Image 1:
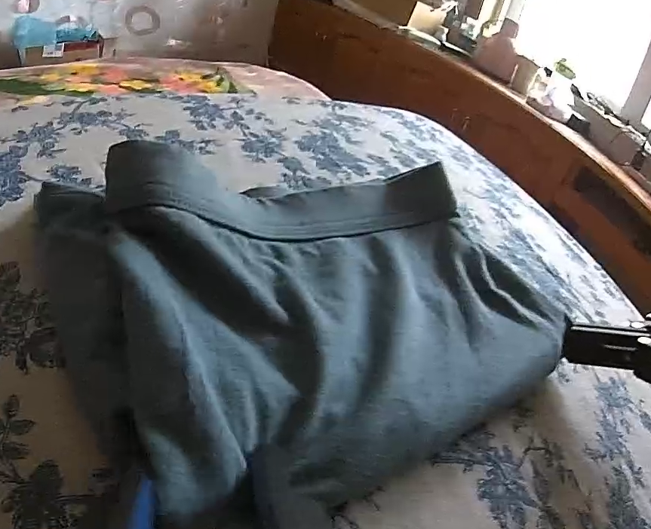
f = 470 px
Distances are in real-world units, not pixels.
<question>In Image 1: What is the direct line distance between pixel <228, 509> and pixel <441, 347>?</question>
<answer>about 10.1 centimeters</answer>
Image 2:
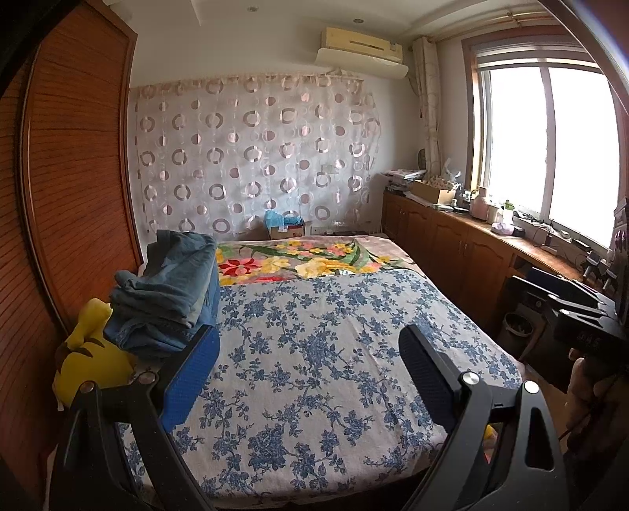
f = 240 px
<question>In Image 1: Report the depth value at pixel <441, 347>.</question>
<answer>about 17.1 centimeters</answer>
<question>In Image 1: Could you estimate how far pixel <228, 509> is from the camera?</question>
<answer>about 10.2 centimeters</answer>
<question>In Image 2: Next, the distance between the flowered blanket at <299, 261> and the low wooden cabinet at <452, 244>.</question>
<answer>about 110.7 centimeters</answer>
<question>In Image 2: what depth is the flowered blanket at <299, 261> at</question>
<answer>about 127.7 centimeters</answer>
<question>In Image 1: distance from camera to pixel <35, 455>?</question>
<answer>about 10.6 centimeters</answer>
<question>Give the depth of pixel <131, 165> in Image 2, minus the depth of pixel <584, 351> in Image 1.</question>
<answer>139.6 centimeters</answer>
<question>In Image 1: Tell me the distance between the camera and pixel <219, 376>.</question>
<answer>about 12.1 centimeters</answer>
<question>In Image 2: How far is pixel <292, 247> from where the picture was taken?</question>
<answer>about 145.4 centimeters</answer>
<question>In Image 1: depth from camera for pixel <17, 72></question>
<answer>about 93.0 centimeters</answer>
